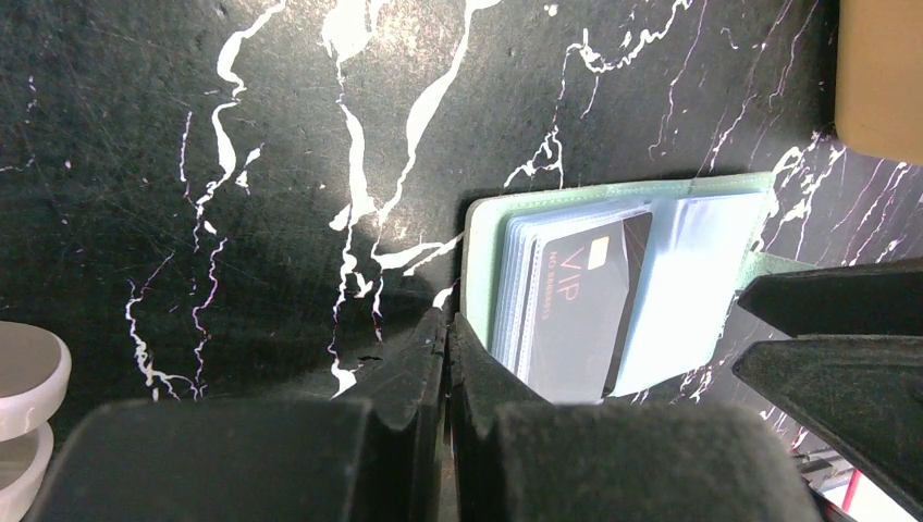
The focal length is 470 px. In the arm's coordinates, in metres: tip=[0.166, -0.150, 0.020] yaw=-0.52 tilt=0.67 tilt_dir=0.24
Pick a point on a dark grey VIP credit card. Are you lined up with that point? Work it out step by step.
Dark grey VIP credit card: pixel (588, 274)
Going straight down, the gripper lands at: (435, 311)
Offset right in the image ≈ 0.054 m
Offset up in the image ≈ 0.007 m
Image right, in the arm's axes = (cos(yaw), sin(yaw)) = (cos(-0.52), sin(-0.52)) = (0.868, -0.497)
Image up, in the arm's axes = (-sin(yaw), cos(yaw)) = (0.497, 0.868)
Move = offset right × image right + offset up × image up = 0.054 × (0.868, -0.497) + 0.007 × (0.497, 0.868) = (0.050, -0.021) m
Target = tip + move = (0.166, -0.150) + (0.050, -0.021) = (0.216, -0.171) m
Length of the move = √(0.050² + (-0.021)²) = 0.054 m
Lined up (within 0.02 m)? 0.054 ≥ 0.02, so no
